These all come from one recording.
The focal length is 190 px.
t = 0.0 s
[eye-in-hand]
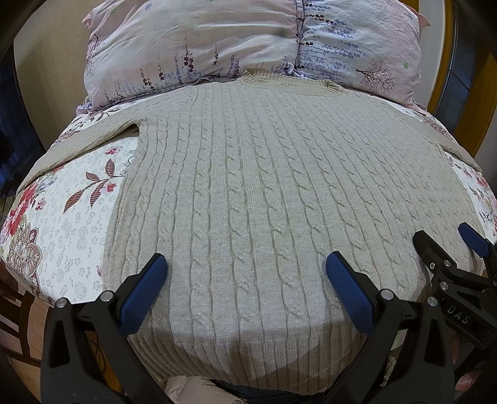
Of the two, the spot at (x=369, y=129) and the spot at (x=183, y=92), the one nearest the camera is the spot at (x=369, y=129).
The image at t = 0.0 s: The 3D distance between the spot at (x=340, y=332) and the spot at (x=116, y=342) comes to 0.108 metres.
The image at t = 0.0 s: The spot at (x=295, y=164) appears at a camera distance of 0.161 metres.
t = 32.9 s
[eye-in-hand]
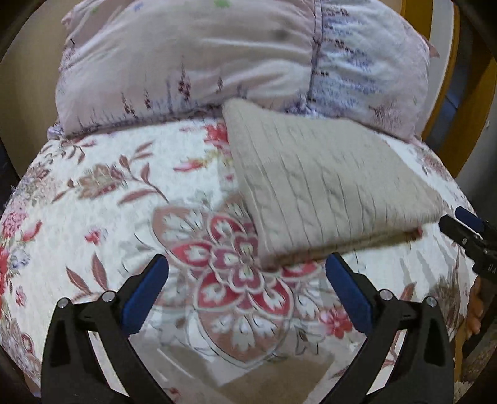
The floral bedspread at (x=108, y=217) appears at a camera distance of 0.154 metres.
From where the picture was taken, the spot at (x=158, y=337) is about 0.096 metres away.
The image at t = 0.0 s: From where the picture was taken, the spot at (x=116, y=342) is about 0.038 metres away.
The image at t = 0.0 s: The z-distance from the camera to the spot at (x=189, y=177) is 0.153 metres.
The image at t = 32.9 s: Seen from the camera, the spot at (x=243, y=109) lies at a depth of 0.215 metres.
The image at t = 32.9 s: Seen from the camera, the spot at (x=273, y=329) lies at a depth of 0.111 metres.
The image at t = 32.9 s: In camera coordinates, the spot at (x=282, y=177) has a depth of 0.140 metres.
